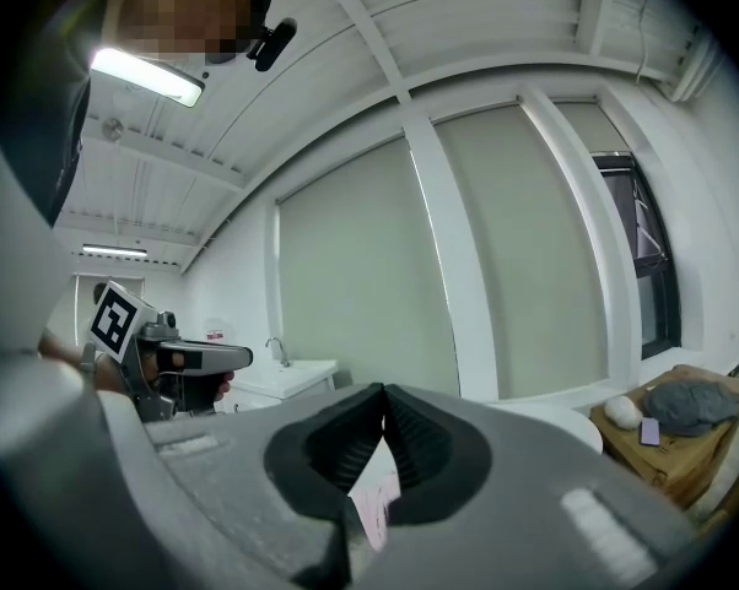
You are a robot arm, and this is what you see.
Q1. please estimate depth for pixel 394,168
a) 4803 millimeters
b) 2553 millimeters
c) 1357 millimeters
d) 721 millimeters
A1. c) 1357 millimeters

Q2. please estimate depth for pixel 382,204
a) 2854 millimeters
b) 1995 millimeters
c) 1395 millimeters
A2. c) 1395 millimeters

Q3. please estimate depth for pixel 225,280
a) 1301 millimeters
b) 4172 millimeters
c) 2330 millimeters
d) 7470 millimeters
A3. c) 2330 millimeters

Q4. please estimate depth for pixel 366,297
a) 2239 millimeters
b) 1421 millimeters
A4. b) 1421 millimeters

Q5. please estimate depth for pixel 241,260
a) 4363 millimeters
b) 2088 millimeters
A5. b) 2088 millimeters

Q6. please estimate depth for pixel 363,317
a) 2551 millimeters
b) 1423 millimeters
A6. b) 1423 millimeters

